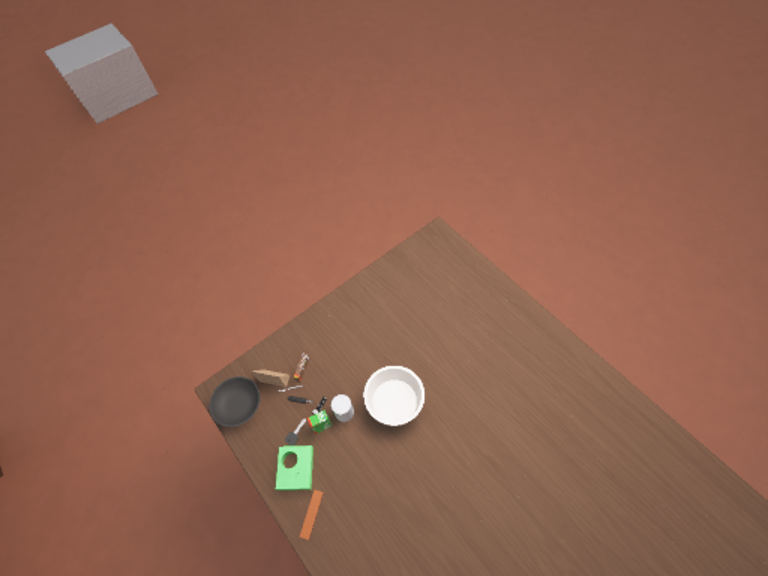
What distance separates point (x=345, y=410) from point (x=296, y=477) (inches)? 6 inches
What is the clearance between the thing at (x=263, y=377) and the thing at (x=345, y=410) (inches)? 4 inches
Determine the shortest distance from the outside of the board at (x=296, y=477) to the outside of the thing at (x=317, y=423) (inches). 1 inch
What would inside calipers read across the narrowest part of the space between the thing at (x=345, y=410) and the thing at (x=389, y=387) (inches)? 1 inch
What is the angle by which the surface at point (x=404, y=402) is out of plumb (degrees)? 90 deg
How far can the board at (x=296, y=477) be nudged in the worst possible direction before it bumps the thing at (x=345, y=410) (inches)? 3 inches
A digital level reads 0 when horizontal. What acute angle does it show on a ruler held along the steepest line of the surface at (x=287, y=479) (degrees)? 1 deg
